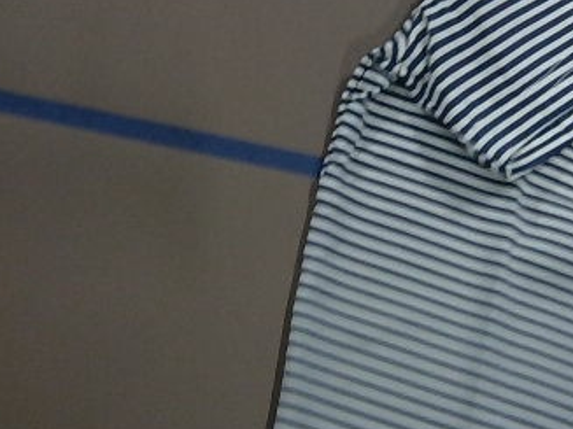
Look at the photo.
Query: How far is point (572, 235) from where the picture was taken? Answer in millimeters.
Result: 355 millimeters
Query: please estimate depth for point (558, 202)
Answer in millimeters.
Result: 358 millimeters
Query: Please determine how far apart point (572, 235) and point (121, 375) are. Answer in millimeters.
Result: 200 millimeters
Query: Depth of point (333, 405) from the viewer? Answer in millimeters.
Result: 333 millimeters
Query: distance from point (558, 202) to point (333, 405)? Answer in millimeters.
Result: 134 millimeters
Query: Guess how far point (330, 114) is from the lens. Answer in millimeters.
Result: 359 millimeters
